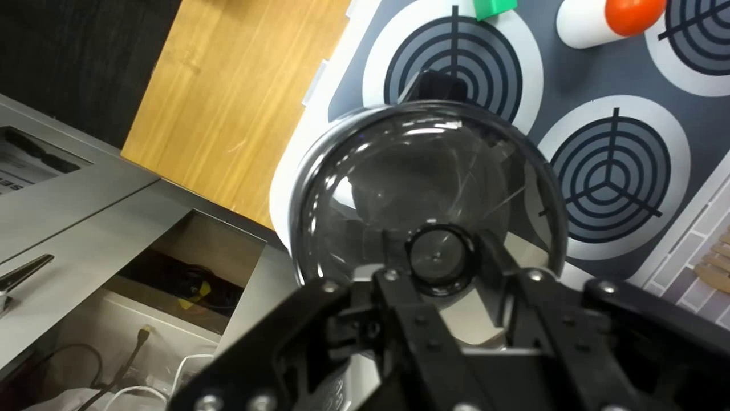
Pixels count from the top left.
Can you see a grey ringed burner? Yep.
